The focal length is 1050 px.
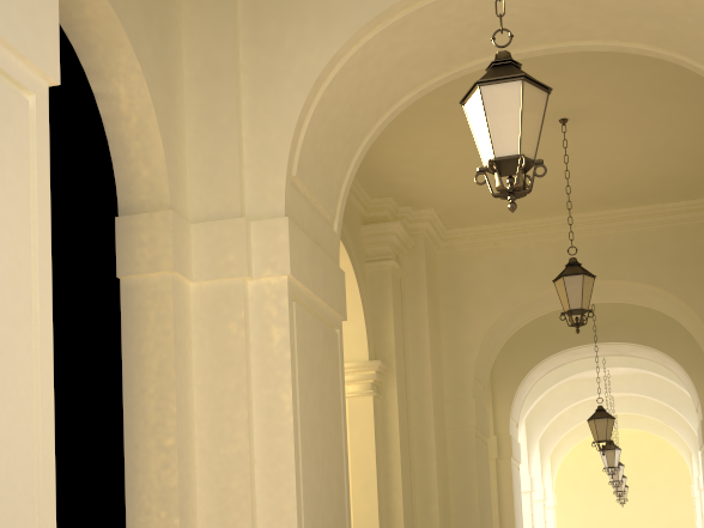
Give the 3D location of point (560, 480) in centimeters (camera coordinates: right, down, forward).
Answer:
(832, 850, 4074)

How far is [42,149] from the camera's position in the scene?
4.69 meters

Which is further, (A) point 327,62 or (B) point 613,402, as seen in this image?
(B) point 613,402

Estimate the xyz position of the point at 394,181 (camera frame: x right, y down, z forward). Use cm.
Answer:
(57, -106, 1436)

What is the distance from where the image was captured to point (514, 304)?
15911 mm

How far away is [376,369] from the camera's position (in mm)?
13873

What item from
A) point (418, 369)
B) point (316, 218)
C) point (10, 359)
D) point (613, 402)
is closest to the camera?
point (10, 359)

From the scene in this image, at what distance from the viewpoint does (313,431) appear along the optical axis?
307 inches

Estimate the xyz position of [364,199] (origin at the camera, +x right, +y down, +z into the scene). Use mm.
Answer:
(181, -851, 14747)

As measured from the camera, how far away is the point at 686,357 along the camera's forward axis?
63.4 feet

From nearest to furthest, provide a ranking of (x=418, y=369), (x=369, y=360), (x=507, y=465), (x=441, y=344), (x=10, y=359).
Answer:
(x=10, y=359) < (x=369, y=360) < (x=418, y=369) < (x=441, y=344) < (x=507, y=465)

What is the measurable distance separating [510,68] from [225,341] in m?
2.93

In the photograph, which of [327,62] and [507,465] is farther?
[507,465]

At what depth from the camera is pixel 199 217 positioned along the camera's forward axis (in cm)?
789

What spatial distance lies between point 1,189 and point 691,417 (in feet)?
85.0

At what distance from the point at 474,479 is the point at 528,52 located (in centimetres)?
793

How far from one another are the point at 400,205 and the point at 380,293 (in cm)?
138

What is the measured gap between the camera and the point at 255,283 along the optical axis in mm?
7745

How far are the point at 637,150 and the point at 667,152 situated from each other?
0.43 meters

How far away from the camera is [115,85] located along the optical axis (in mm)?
7606

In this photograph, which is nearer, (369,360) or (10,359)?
(10,359)

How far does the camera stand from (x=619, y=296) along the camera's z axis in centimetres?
1647

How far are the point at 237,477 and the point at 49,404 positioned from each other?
3.06 metres
